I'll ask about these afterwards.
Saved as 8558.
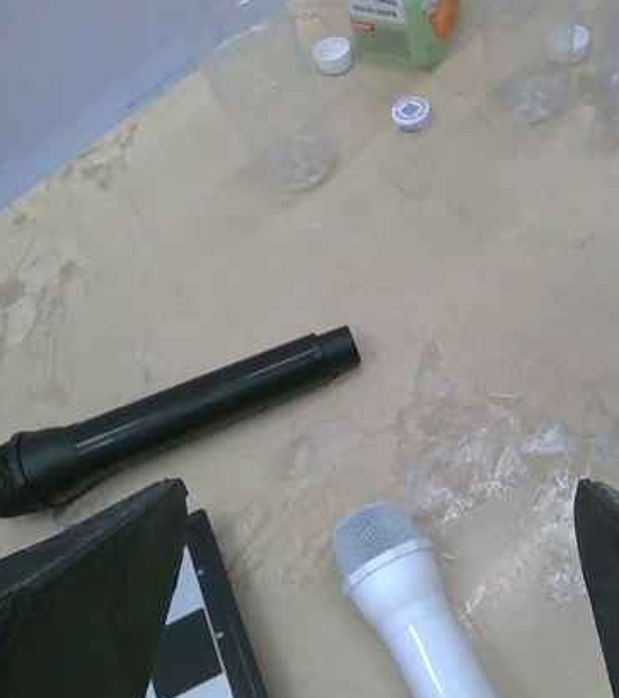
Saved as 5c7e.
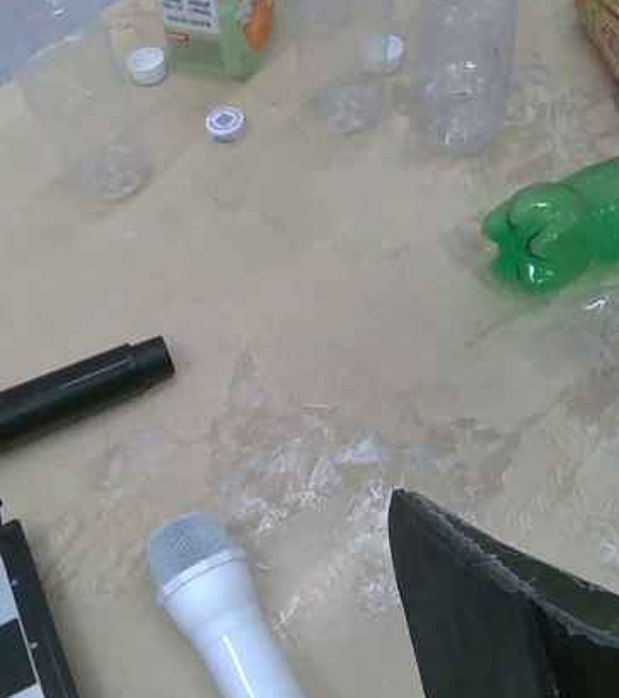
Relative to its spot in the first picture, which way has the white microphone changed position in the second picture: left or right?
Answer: Left.
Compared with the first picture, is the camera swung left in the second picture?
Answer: No.
